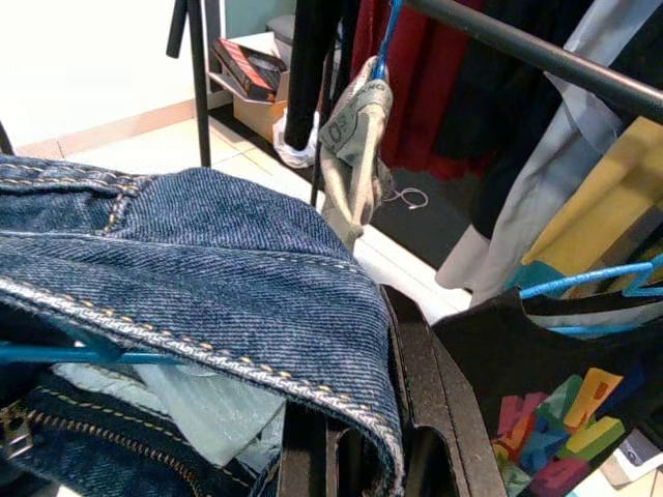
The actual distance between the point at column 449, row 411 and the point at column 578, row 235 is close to 391 millimeters.
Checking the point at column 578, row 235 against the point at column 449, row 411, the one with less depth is the point at column 449, row 411.
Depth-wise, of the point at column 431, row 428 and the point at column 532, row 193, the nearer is the point at column 431, row 428.
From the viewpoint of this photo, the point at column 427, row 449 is 67 millimeters away.
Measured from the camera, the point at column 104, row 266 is 80 millimeters away.
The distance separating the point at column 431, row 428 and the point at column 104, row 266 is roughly 66 millimeters.
